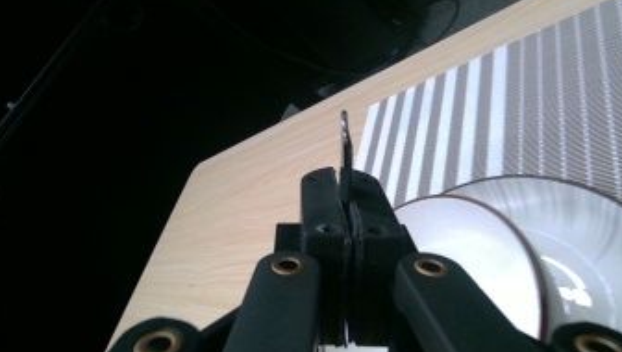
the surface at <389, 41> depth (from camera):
1.674m
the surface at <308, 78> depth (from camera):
1.747m
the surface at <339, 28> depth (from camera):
1.616m
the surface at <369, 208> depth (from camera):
0.091m
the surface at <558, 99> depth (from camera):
0.277m
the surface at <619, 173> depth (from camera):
0.224m
